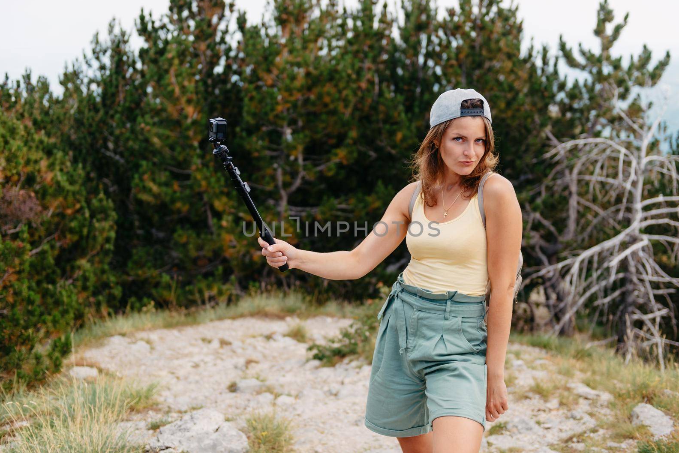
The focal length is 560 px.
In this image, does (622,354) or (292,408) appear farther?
(622,354)

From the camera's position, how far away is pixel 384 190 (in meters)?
9.04

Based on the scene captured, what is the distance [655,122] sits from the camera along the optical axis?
23.0ft

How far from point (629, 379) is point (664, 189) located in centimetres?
428

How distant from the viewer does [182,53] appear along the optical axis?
30.4ft

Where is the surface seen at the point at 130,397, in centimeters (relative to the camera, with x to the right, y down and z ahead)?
(-162, 132, 431)

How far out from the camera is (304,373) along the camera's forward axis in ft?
19.1

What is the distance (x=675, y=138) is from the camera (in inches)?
325

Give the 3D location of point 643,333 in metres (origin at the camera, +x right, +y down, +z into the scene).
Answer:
(3.76, 1.32, 6.90)

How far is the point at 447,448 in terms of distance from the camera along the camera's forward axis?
1.91 m

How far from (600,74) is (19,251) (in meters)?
8.24

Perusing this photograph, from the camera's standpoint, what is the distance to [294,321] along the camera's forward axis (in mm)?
7812

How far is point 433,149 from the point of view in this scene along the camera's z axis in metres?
2.34

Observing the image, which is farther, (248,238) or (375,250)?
(248,238)

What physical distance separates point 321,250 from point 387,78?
3263 mm

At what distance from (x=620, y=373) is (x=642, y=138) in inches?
134

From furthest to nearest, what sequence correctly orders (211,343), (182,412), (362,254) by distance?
(211,343) > (182,412) > (362,254)

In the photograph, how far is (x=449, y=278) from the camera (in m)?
2.14

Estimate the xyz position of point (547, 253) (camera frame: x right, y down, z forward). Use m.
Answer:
(3.48, 0.45, 9.36)

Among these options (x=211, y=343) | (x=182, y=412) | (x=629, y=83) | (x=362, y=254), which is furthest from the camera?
(x=629, y=83)

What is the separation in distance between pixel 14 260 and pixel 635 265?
7029mm

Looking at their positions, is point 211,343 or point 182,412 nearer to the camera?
point 182,412

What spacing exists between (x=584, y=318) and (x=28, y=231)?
8.60 m
